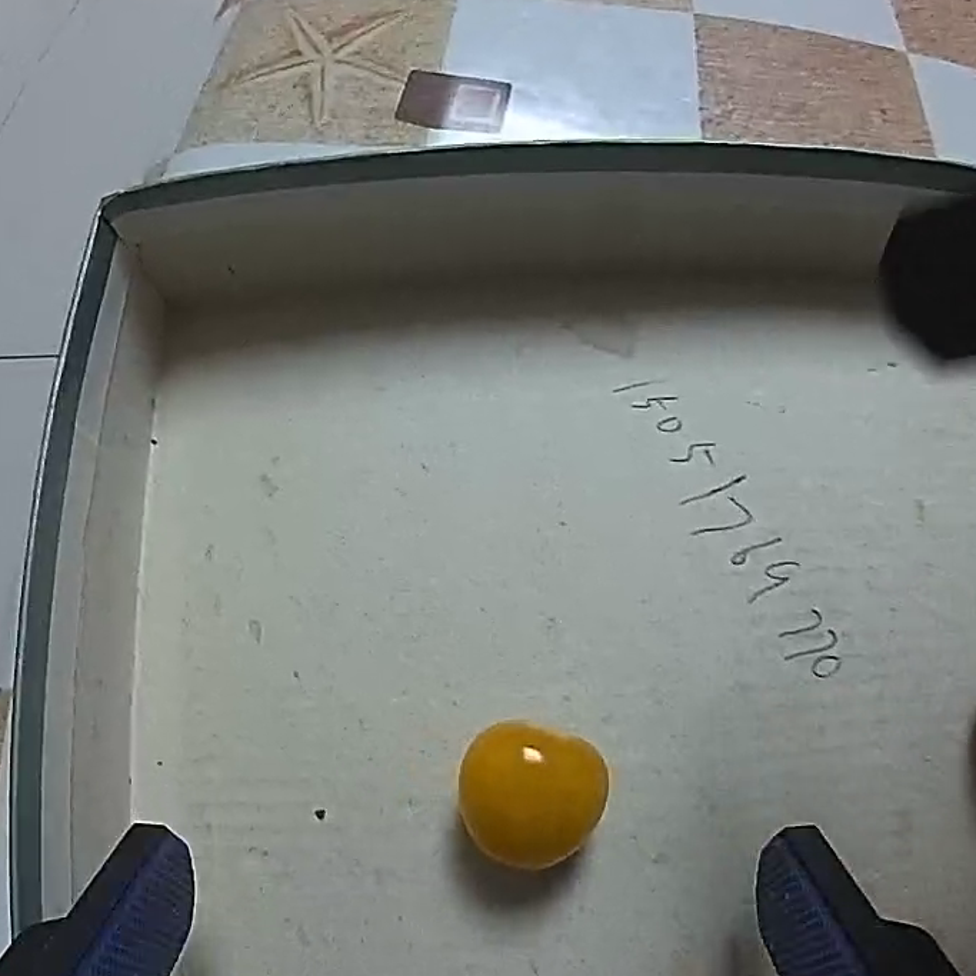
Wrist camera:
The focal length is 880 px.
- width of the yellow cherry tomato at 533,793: 2.2 centimetres
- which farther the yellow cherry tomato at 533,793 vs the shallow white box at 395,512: the shallow white box
